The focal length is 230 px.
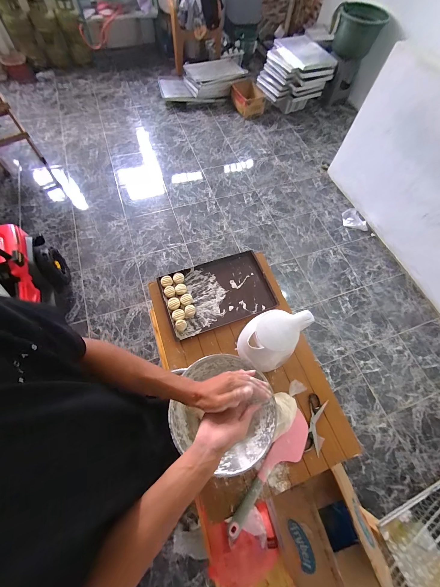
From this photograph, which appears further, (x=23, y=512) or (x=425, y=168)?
(x=425, y=168)

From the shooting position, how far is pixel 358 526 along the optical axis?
0.674 metres

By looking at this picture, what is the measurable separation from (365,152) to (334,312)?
1.336 m

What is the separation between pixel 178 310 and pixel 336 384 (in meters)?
1.179

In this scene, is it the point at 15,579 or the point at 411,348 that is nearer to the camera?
the point at 15,579

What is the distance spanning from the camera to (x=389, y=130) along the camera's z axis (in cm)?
164.2

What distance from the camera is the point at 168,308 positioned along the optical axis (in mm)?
751

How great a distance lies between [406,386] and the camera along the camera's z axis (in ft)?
4.529

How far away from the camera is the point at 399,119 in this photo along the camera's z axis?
1.565m

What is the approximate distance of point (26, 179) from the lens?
1839 millimetres

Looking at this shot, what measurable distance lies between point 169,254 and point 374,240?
1641 millimetres

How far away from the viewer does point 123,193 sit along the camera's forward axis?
1974mm

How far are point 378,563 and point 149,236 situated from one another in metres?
1.936

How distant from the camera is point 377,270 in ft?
5.662

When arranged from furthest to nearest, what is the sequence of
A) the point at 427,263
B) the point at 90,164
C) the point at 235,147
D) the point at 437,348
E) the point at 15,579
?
the point at 235,147
the point at 90,164
the point at 427,263
the point at 437,348
the point at 15,579

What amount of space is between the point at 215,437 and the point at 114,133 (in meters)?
2.751

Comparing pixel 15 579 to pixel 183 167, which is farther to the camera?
pixel 183 167

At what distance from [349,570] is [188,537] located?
0.762m

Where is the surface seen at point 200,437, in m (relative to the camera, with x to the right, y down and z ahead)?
(-0.036, 0.257, 0.407)

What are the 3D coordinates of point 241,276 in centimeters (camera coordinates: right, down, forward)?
(7.8, -6.0, 82.1)

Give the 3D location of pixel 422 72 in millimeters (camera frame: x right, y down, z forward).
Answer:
(1211, -1321, 1360)

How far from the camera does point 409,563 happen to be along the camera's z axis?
2.703ft

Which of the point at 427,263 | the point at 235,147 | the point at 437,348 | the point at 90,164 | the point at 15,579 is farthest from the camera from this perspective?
the point at 235,147
